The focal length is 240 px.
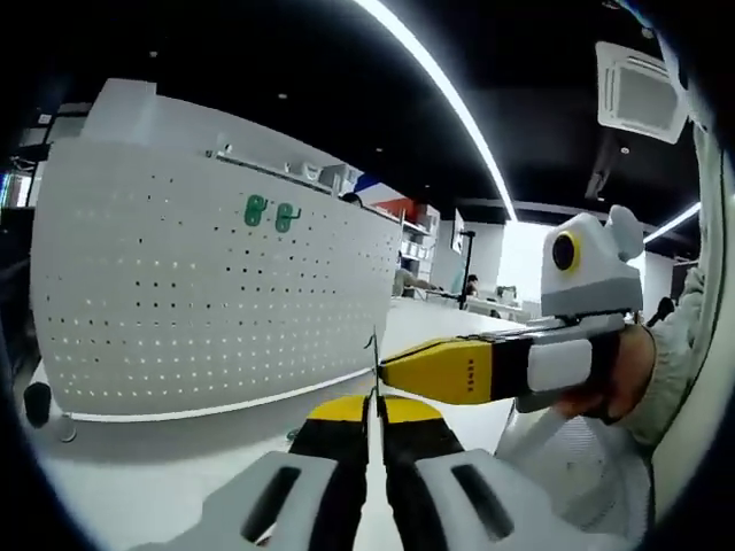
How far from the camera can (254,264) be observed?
316 millimetres

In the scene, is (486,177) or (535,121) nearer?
(535,121)

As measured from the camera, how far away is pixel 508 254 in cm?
501.0

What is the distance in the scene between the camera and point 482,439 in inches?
13.12

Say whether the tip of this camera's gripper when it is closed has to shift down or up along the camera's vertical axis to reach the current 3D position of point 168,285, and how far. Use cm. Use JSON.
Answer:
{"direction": "up", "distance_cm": 4.4}

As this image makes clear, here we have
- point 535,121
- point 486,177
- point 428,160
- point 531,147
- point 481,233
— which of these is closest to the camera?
point 535,121

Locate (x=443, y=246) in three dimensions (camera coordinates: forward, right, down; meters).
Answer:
(5.439, 1.674, -0.788)

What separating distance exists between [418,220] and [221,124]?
12.752 ft

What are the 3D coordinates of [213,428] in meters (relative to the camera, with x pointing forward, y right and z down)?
(0.247, -0.230, 0.215)

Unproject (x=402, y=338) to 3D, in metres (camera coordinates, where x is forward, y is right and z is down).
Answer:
(0.927, 0.120, 0.225)

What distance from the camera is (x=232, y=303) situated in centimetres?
29.8

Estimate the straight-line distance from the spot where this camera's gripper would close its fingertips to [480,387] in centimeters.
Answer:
6.0

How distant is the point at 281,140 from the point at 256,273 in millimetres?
3127

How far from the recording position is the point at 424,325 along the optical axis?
1219 mm

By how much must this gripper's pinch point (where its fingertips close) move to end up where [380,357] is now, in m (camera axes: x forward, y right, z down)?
(0.568, 0.029, 0.177)

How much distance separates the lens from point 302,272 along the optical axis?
0.385 meters

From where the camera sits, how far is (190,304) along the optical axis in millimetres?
252

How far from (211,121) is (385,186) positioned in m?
3.284

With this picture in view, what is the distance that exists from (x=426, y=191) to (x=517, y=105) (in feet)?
9.795

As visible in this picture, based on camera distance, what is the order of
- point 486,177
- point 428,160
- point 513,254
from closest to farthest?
1. point 428,160
2. point 486,177
3. point 513,254

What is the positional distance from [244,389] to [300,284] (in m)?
0.202

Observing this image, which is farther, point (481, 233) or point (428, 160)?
point (481, 233)

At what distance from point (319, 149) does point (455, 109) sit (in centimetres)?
208.2

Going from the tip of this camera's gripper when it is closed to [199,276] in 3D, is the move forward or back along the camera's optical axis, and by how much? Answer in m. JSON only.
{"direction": "forward", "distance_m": 0.130}

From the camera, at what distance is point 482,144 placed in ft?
7.475

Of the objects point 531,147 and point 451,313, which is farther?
point 531,147

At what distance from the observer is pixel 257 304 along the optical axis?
0.330 metres
